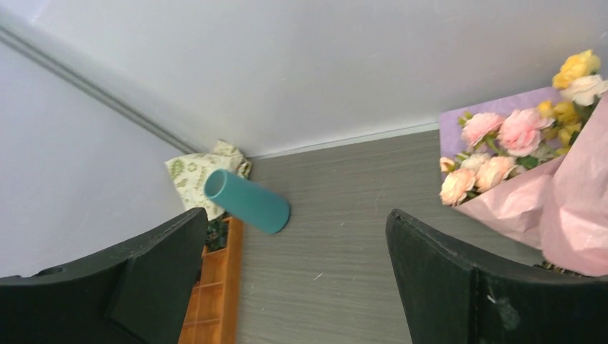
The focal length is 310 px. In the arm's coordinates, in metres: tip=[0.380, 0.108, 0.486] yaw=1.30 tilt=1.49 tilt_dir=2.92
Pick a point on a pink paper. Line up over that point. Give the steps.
Pink paper: pixel (575, 216)
Spot straight below the gripper: (463, 332)
Gap right in the image ≈ 0.180 m
Gap up in the image ≈ 0.109 m
Image right, in the arm's axes = (cos(yaw), sin(yaw)) = (cos(1.30), sin(1.30)) = (0.267, 0.964)
Image up, in the arm's axes = (-sin(yaw), cos(yaw)) = (-0.964, 0.267)
Move = gap right × image right + gap up × image up = 0.180 × (0.267, 0.964) + 0.109 × (-0.964, 0.267) = (-0.057, 0.203) m
Target = tip + move = (0.380, 0.108) + (-0.057, 0.203) = (0.323, 0.311) m
Distance to move = √((-0.057)² + 0.203²) = 0.211 m
Lined up to begin with (within 0.02 m)? 0.211 ≥ 0.02, so no
